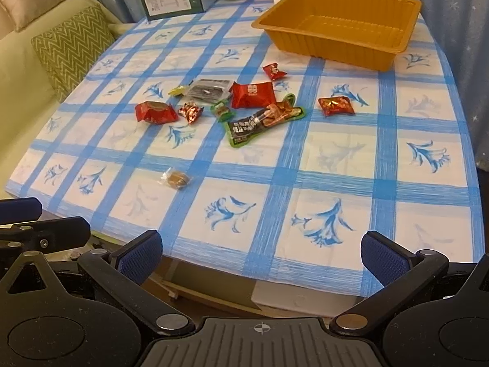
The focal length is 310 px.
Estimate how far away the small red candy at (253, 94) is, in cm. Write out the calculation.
Physical span: about 6.3 cm
Edge pixels: (232, 96), (274, 94)
Span in pixels = sqrt((274 - 232)^2 + (96 - 94)^2) = 42 px
Distance = focal length * physical span / span in pixels = 310 * 6.3 / 42 = 46.5 cm
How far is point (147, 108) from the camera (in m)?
0.46
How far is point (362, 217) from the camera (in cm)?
31.2
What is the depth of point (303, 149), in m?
0.39
